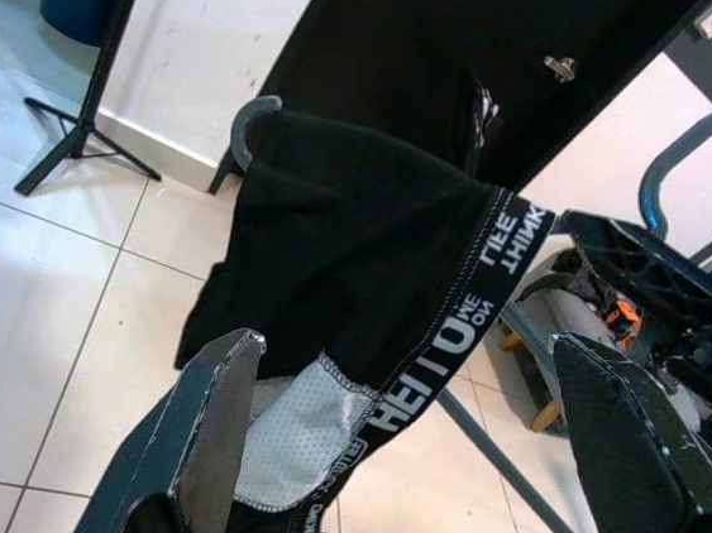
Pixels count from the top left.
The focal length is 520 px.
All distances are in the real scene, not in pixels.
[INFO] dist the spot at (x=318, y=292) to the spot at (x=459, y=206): 94 mm
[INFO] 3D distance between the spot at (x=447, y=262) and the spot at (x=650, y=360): 106 mm
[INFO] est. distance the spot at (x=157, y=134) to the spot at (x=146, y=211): 203 mm
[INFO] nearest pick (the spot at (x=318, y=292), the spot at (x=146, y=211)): The spot at (x=318, y=292)
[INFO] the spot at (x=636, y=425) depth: 76 mm
